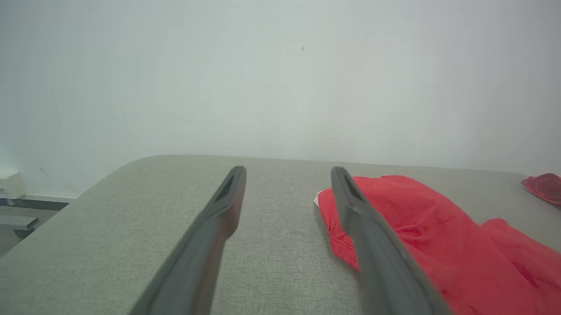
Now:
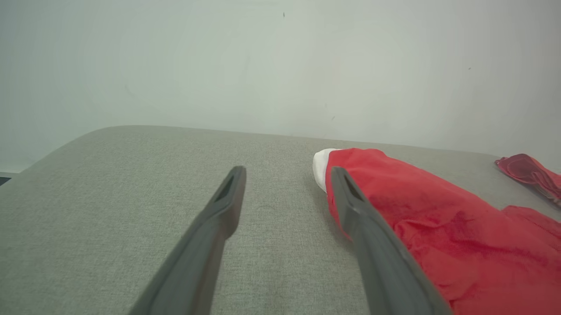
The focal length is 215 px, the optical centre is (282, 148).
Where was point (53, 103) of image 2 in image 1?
[96, 135]
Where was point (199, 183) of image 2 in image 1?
hidden
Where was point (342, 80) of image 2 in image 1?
[360, 105]
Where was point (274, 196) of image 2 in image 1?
[302, 222]
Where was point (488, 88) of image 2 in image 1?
[509, 105]
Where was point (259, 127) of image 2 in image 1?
[281, 152]
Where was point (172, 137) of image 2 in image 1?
[205, 165]
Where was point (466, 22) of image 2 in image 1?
[480, 44]
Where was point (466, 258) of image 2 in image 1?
[493, 284]
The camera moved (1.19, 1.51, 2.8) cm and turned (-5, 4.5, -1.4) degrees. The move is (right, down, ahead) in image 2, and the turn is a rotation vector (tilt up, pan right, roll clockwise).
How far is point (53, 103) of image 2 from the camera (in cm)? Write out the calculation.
Match in image 1: (96, 135)
Lens distortion: too large to triangulate
Estimated depth ≈ 55.7 cm
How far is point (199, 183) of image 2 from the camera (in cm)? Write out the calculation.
Match in image 1: hidden, so can't triangulate
Estimated depth ≈ 28.1 cm
